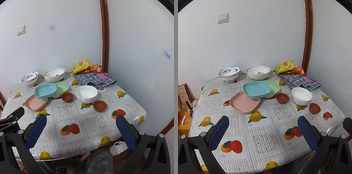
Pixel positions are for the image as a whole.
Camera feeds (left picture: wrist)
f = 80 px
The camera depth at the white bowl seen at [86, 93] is 0.485 meters.
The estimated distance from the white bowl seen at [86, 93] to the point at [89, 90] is 0.025 meters.
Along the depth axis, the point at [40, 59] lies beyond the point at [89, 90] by 0.161 meters.
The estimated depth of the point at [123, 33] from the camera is 0.532 meters.
